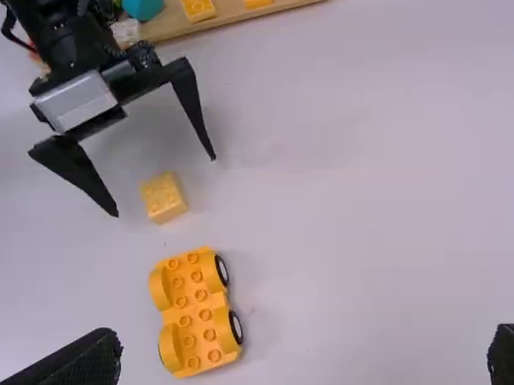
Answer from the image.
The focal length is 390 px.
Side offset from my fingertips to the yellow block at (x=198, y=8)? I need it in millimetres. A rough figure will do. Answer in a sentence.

It comes to 123 mm to the left.

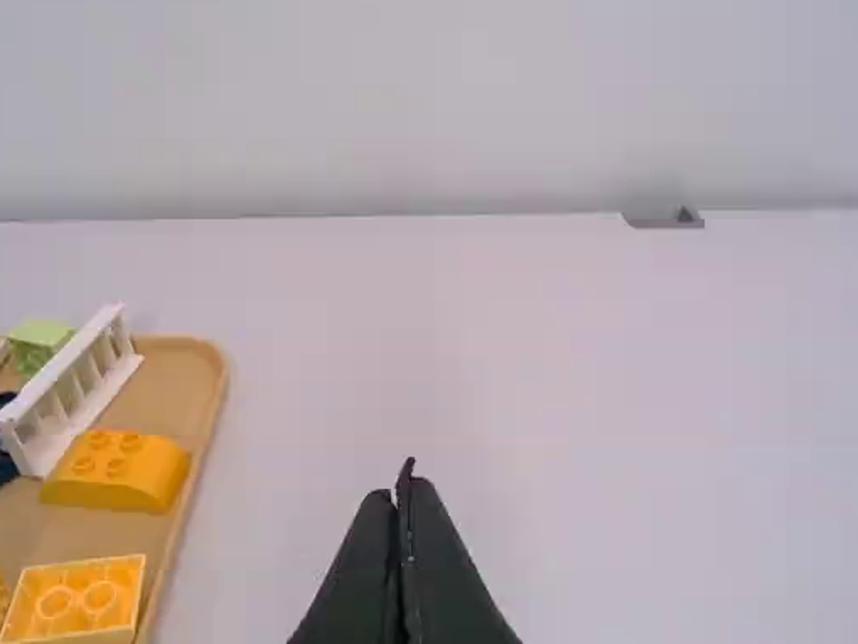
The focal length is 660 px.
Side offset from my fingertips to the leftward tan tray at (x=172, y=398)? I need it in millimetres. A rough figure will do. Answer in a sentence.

It comes to 127 mm to the left.

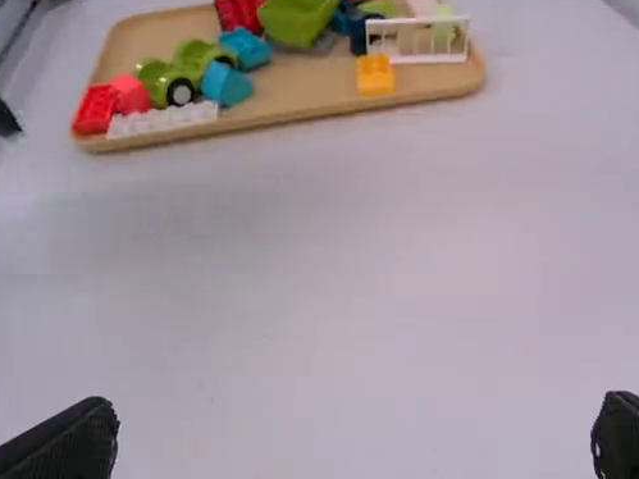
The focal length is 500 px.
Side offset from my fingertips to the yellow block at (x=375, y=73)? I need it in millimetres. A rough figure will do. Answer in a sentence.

It comes to 15 mm to the right.

